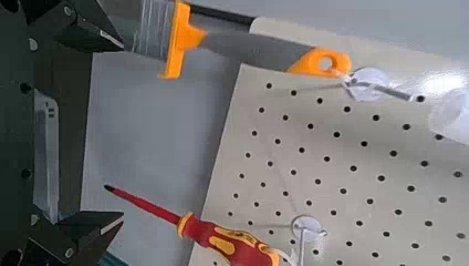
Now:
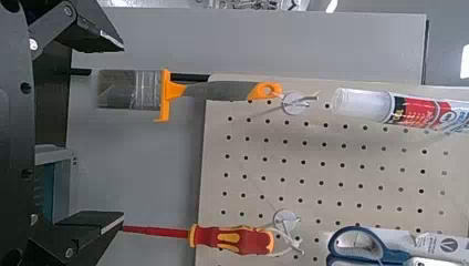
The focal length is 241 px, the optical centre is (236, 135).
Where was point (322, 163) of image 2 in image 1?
[380, 177]
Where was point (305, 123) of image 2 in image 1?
[375, 117]
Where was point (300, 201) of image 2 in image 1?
[333, 213]
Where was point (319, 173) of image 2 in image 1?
[371, 187]
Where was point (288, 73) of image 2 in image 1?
[373, 33]
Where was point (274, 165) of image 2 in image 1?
[313, 161]
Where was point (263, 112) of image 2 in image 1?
[317, 87]
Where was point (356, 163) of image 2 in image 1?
[434, 191]
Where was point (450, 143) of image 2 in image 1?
out of view
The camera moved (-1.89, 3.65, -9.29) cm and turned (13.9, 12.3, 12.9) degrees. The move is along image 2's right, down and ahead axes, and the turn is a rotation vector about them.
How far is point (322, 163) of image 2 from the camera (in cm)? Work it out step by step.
Same point in image 1: (380, 177)
Lens distortion: small
Corrected for the turn = (380, 177) rotated by (-13.9, -12.3, -12.9) degrees = (334, 206)
Disparity in y = 206 - 163 = 43 px
Pixels from centre = 206 - 135 = 71 px
Depth = (focal length * move down - pixels from centre * move ahead) / disparity = (241 * 3.65 - 71 * (-9.29)) / 43 = (879.65 - (-659.59)) / 43 = 1539.24 / 43 = 35.8 cm
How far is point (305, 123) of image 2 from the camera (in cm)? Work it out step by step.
Same point in image 1: (375, 117)
Lens distortion: small
Corrected for the turn = (375, 117) rotated by (-13.9, -12.3, -12.9) degrees = (312, 152)
Disparity in y = 152 - 123 = 29 px
Pixels from centre = 152 - 135 = 17 px
Depth = (focal length * move down - pixels from centre * move ahead) / disparity = (241 * 3.65 - 17 * (-9.29)) / 29 = (879.65 - (-157.93)) / 29 = 1037.58 / 29 = 35.8 cm
